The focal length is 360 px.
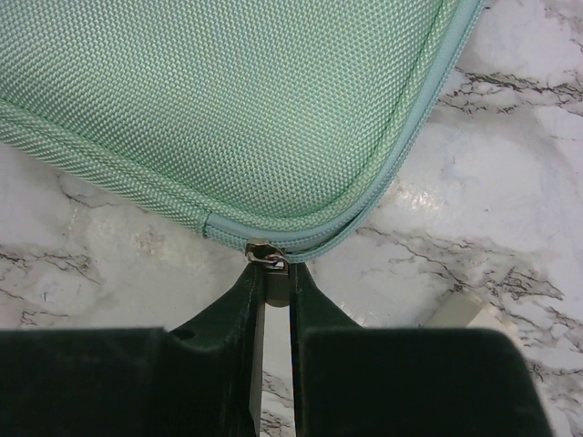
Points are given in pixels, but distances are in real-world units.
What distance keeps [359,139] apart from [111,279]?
17.1cm

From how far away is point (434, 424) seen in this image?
2.9 centimetres

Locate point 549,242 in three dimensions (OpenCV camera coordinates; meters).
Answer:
(0.156, 0.014, 0.216)

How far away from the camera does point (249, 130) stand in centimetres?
11.2

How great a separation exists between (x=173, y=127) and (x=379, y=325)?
167 mm

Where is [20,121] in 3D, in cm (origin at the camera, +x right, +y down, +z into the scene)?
(-9.0, -3.3, 11.6)

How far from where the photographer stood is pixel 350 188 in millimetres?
115

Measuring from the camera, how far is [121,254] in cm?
20.8

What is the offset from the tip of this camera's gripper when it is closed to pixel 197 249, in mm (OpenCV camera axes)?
(-51, -2, 60)

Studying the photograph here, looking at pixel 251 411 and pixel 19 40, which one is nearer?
pixel 251 411

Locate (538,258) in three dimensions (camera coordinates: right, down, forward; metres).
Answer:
(0.150, 0.023, 0.216)

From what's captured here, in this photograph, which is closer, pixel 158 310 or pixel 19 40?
pixel 19 40

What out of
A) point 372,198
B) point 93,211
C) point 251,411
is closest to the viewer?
point 251,411

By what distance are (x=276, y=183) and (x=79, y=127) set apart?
6.8cm

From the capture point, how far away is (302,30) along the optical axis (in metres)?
0.110

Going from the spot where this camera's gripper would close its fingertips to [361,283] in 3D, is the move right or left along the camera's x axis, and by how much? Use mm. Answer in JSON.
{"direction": "right", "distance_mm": 46}

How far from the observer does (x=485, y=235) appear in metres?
0.214

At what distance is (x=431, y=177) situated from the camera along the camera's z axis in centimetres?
20.9

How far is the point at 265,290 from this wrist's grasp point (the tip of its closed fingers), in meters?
0.017

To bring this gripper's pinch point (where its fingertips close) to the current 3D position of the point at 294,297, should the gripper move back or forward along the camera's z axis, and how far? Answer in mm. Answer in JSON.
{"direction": "back", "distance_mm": 46}

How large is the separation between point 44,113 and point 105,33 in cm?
3.3

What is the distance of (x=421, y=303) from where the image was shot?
0.217 m

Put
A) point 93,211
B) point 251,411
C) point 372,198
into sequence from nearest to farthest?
point 251,411 → point 372,198 → point 93,211

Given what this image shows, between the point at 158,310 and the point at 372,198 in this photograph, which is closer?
the point at 372,198

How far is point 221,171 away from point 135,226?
11.7cm

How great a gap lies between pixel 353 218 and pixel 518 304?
16.4 cm

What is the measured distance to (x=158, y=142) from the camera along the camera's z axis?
0.375 feet
